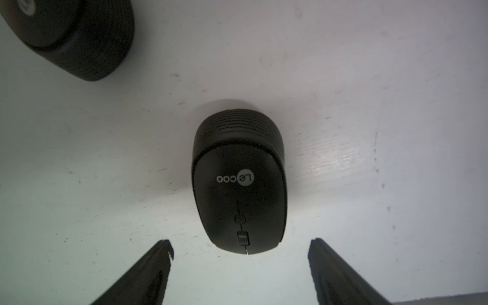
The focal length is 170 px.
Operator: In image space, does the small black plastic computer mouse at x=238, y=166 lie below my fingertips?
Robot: no
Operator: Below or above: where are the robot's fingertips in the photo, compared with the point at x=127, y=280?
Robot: above
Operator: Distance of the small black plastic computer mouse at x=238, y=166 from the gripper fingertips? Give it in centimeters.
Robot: about 4.2 centimeters
